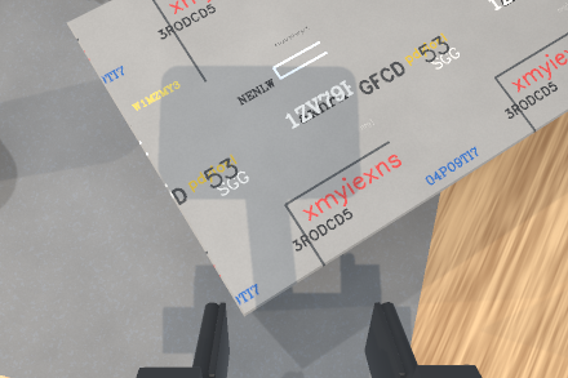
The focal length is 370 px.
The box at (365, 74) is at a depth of 5.7 in.
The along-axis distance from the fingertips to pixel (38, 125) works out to 4.0 in.
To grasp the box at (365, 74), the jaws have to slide right.
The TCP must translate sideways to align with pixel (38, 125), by 5.0 in to the left.
